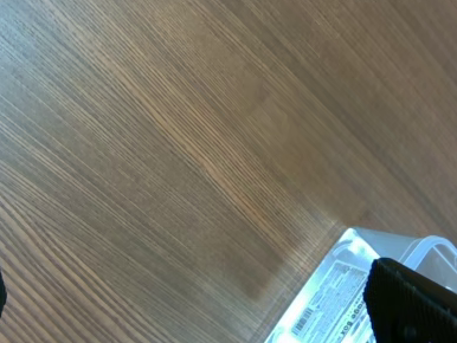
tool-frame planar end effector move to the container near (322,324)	right by 111 mm, down by 200 mm
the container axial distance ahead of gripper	144 mm
